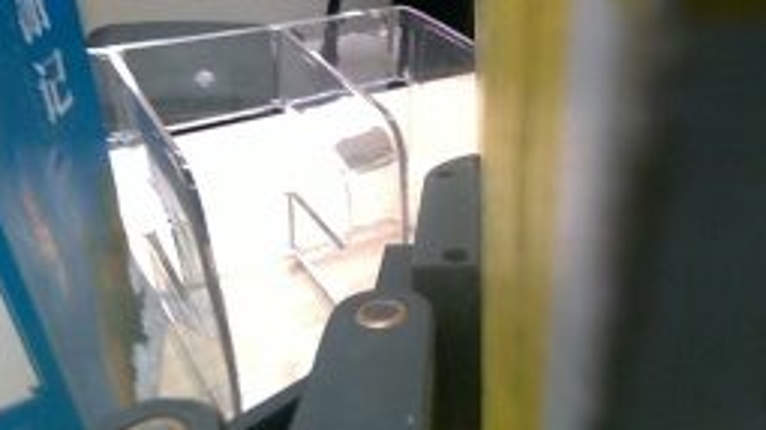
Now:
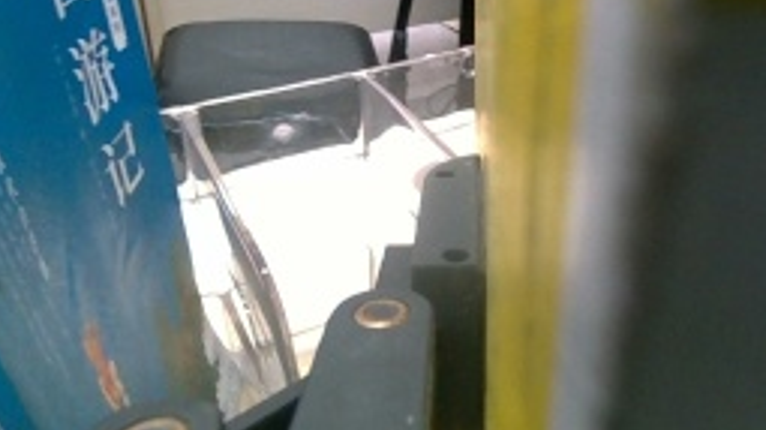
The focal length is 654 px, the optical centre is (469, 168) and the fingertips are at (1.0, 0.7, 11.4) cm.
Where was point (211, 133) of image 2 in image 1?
[136, 73]
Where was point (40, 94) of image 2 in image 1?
out of view
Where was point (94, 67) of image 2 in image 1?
out of view
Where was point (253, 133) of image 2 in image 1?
[177, 79]
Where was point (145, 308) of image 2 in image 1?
[75, 228]
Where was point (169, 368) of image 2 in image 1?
[97, 279]
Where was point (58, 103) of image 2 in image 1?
out of view
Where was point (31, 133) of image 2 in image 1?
out of view
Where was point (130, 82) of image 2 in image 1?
[60, 16]
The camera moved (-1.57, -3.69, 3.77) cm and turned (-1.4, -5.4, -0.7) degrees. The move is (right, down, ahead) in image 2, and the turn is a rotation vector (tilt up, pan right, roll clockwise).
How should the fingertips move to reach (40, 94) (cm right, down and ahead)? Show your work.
Same point in image 1: out of view, so can't triangulate
Estimated depth ≈ 16.0 cm
Right of the camera = (x − centre x) × depth ÷ focal length = (40 − 469) × 16.0 ÷ 654 = -10.5 cm
Down from the camera = (y − centre y) × depth ÷ focal length = (94 − 168) × 16.0 ÷ 654 = -1.8 cm
Offset = (right, down, depth) − fingertips = (-10.5, -1.8, 16.0) − (1.0, 0.7, 11.4) = (-11.5, -2.5, 4.6) cm
Is that point where the fingertips would close? no
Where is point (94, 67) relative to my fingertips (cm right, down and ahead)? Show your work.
Same point in image 1: out of view, so can't triangulate
Estimated depth ≈ 19.9 cm
Right of the camera = (x − centre x) × depth ÷ focal length = (94 − 469) × 19.9 ÷ 654 = -11.4 cm
Down from the camera = (y − centre y) × depth ÷ focal length = (67 − 168) × 19.9 ÷ 654 = -3.1 cm
Offset = (right, down, depth) − fingertips = (-11.4, -3.1, 19.9) − (1.0, 0.7, 11.4) = (-12.4, -3.8, 8.5) cm
Is that point where the fingertips would close? no
